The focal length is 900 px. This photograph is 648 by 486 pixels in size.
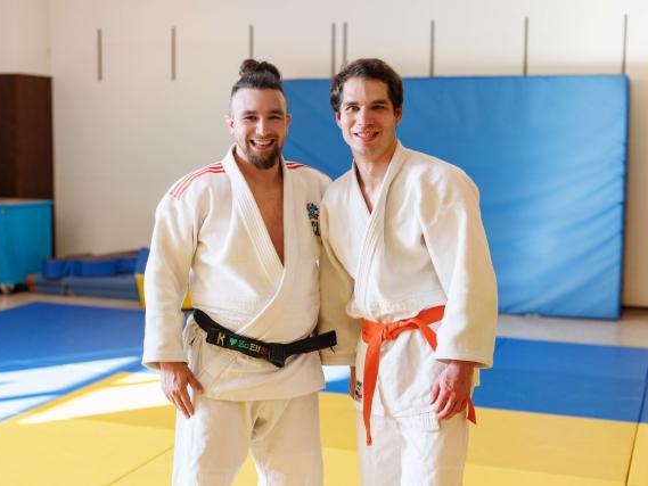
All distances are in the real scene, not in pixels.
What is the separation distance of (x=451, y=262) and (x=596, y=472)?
183 centimetres

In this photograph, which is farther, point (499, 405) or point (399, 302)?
point (499, 405)

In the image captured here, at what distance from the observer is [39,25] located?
9.32 meters

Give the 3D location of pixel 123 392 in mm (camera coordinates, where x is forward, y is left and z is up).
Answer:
(4965, 1113, -829)

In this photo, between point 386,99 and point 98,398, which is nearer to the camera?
point 386,99

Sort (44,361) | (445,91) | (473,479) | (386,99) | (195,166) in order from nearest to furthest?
(386,99), (473,479), (44,361), (445,91), (195,166)

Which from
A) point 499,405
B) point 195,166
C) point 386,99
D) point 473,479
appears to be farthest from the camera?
point 195,166

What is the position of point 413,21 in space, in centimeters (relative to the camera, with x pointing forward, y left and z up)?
(808, -81, 200)

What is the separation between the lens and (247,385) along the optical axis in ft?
8.30

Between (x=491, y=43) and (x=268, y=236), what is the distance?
19.1 ft

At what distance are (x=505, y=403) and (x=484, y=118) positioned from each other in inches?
131

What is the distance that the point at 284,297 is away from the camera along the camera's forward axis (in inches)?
99.3

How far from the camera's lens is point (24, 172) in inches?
362

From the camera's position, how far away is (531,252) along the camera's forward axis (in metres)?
7.49

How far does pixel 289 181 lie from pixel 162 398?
252cm

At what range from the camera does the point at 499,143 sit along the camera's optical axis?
751 cm

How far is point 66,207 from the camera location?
31.4 ft

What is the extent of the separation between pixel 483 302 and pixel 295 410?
0.65 metres

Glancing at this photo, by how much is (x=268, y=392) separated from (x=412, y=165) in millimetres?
755

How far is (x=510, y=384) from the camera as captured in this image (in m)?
5.23

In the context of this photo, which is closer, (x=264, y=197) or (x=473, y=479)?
(x=264, y=197)

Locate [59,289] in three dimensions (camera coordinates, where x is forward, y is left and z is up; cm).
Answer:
(844, 250, -44)

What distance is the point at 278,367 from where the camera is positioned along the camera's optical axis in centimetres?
256
